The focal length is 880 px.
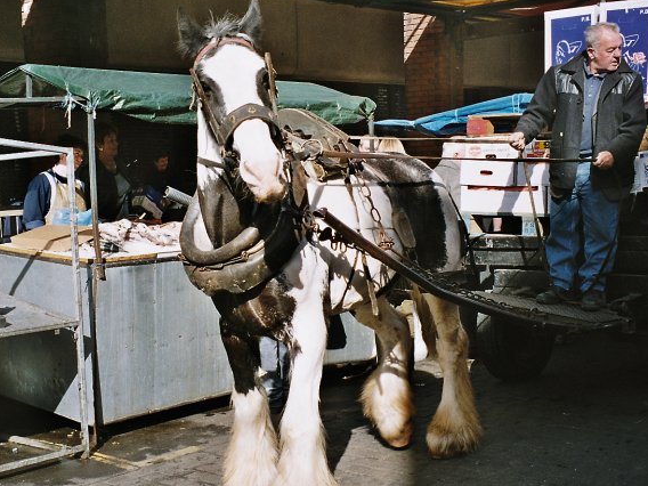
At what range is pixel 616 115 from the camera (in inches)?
239

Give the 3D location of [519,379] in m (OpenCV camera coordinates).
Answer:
(1.62, 1.13, 7.37)

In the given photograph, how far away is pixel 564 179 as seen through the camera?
6.20 metres

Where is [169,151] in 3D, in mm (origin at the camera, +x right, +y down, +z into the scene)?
(-2078, -1235, 11780)

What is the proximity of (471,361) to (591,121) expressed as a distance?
2999 mm

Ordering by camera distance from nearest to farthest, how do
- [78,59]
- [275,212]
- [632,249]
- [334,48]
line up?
[275,212], [632,249], [78,59], [334,48]

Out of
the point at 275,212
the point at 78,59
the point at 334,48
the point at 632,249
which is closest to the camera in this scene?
the point at 275,212

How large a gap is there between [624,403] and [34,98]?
495 centimetres

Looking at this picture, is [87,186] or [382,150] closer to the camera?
[382,150]

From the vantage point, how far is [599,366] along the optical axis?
7992mm

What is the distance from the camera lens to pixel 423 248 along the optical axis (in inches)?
234

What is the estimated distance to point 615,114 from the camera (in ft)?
19.9

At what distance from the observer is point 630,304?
635cm

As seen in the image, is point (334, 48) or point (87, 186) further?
point (334, 48)

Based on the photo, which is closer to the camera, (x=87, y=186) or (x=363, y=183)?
(x=363, y=183)

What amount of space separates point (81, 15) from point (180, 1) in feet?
6.09

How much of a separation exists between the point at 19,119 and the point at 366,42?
6161 millimetres

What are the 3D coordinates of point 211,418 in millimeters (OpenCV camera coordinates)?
(-858, 1336, 6697)

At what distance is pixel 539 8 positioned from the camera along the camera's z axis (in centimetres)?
1389

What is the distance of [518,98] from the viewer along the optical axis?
33.1 feet

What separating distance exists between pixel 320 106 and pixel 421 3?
5691 mm

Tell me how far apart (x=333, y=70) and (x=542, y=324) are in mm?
9049

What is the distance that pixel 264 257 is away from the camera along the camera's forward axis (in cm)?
428
